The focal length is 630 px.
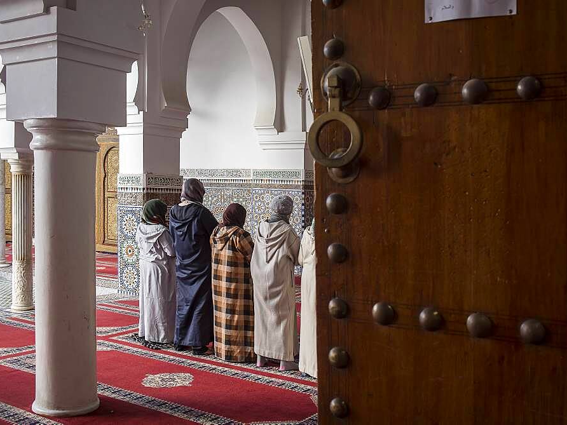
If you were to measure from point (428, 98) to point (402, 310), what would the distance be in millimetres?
352

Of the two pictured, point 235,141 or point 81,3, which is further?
point 235,141

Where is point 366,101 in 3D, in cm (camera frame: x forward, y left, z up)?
(107, -14, 19)

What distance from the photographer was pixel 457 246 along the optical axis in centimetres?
101

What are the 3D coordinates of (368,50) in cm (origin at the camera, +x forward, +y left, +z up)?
(107, -15, 28)

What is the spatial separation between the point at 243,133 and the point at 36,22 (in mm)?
5345

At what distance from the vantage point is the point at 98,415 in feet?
9.54

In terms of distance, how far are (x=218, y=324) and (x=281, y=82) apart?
365 centimetres

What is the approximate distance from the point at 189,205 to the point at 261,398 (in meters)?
1.53

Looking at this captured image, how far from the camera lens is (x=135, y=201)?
618cm

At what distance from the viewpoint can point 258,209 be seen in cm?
776

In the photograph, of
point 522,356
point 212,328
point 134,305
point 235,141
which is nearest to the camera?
point 522,356

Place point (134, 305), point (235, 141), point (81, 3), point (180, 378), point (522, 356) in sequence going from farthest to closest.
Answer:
point (235, 141)
point (134, 305)
point (180, 378)
point (81, 3)
point (522, 356)

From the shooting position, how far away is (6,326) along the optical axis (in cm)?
499

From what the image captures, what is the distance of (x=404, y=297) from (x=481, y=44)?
16.8 inches

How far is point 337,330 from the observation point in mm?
1112

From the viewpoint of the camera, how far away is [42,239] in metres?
2.78

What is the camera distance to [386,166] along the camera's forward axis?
1061 millimetres

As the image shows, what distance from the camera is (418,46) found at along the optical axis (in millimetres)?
1036

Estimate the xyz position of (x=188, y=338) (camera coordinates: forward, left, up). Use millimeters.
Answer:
(4136, 621, -823)

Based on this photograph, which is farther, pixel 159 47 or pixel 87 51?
pixel 159 47

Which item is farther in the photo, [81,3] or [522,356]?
[81,3]

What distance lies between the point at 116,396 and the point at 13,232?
2964 mm
